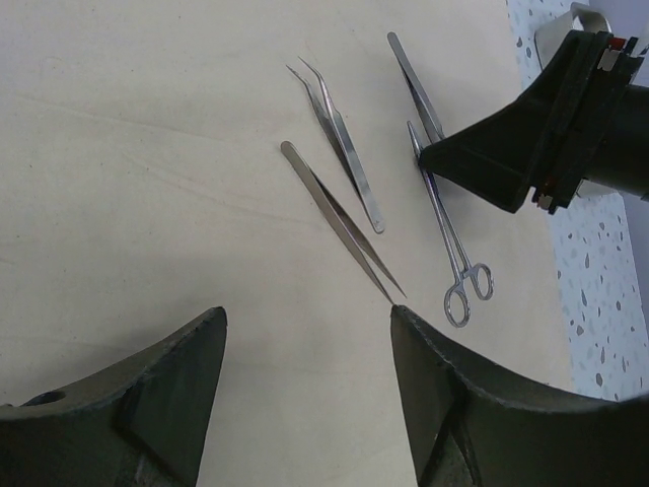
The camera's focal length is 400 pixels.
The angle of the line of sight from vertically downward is 39 deg.
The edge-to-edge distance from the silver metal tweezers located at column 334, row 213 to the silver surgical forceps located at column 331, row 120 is 1.4 centimetres.
